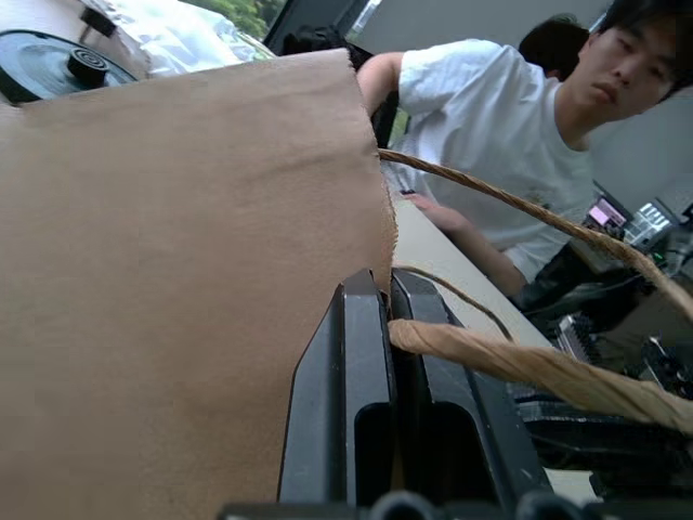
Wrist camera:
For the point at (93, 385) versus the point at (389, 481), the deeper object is the point at (93, 385).
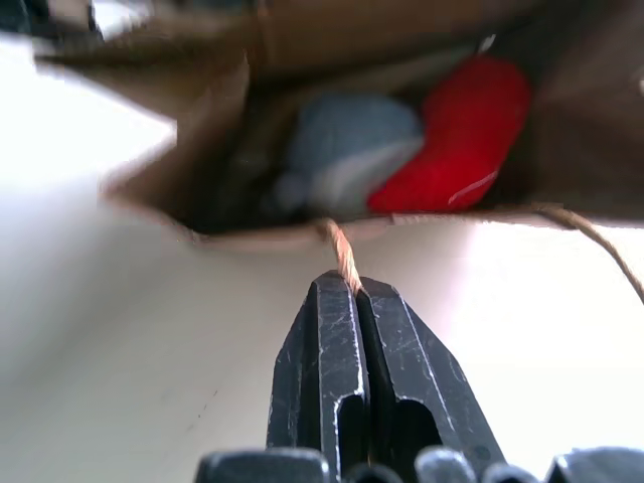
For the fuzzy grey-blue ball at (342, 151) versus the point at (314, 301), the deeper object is the fuzzy grey-blue ball at (342, 151).
